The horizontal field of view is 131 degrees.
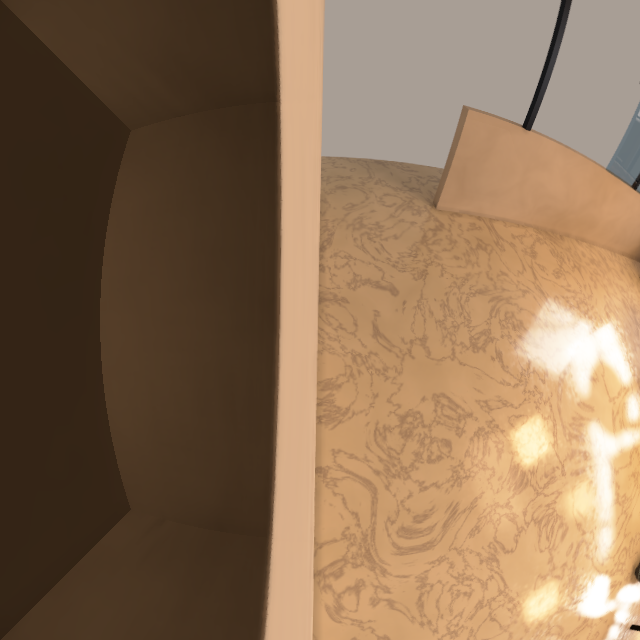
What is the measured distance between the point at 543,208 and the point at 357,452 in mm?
2562

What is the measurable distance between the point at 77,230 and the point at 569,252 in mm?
3221

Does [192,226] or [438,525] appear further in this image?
[438,525]

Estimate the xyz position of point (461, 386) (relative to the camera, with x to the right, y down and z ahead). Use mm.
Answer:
(738, 347, 1305)

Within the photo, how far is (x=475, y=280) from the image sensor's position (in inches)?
65.73

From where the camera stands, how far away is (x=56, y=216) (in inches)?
2.71

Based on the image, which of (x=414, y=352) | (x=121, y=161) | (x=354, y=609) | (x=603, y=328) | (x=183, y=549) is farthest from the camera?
(x=603, y=328)

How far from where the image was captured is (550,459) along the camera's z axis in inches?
41.62

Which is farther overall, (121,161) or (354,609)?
(354,609)

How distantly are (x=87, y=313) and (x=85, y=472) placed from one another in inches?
2.84

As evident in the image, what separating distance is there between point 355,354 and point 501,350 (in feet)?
2.931

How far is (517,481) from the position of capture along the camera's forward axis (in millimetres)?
1023

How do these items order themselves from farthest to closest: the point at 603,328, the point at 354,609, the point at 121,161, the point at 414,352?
the point at 603,328 → the point at 414,352 → the point at 354,609 → the point at 121,161

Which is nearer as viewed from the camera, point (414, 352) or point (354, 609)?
point (354, 609)

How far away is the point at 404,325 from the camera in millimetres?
1486

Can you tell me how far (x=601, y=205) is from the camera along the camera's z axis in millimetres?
1601

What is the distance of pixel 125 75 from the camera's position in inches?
3.12

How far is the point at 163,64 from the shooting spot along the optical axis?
105 millimetres

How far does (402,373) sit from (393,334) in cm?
22.2

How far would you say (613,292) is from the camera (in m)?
1.711

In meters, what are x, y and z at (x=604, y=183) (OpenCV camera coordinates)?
(2.643, -1.268, 1.394)

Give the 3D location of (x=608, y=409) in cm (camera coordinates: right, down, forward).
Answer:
(206.0, 63.9, 115.6)

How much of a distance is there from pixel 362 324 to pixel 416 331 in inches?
11.93
